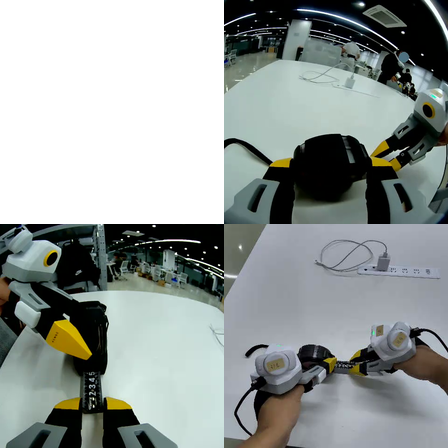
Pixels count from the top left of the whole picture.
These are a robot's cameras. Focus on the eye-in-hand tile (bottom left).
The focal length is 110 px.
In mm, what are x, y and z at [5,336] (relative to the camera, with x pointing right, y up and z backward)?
(-260, 4, -188)

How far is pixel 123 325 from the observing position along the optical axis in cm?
25.1

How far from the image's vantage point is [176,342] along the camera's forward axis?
219 millimetres

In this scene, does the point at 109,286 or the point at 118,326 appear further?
the point at 109,286

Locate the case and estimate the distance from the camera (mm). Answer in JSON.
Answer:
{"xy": [94, 334], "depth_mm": 124}

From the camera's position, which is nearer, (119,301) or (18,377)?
(18,377)

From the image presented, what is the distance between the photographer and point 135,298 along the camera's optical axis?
39.2cm

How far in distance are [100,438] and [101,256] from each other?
0.92m

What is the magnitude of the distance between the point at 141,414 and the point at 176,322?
26.6 cm

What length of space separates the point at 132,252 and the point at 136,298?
501.4cm

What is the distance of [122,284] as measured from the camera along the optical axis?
9.651ft

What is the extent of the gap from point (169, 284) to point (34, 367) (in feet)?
12.96

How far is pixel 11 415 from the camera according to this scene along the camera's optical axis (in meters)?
0.08

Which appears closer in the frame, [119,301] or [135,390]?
[135,390]

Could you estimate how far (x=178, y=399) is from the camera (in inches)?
4.88

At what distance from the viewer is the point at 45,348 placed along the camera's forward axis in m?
0.18

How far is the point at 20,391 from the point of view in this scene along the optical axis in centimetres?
10.9

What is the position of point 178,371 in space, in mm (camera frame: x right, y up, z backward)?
(116, -58, -161)
